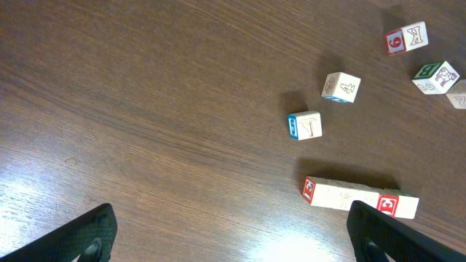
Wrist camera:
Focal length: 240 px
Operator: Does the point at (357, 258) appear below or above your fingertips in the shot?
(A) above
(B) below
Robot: B
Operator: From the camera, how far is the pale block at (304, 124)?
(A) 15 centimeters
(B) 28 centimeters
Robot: B
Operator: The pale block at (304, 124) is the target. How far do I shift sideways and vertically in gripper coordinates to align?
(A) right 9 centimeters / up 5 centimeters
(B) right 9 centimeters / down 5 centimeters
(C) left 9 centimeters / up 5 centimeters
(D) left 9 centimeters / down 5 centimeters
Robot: B
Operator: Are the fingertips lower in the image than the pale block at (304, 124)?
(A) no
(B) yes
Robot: B
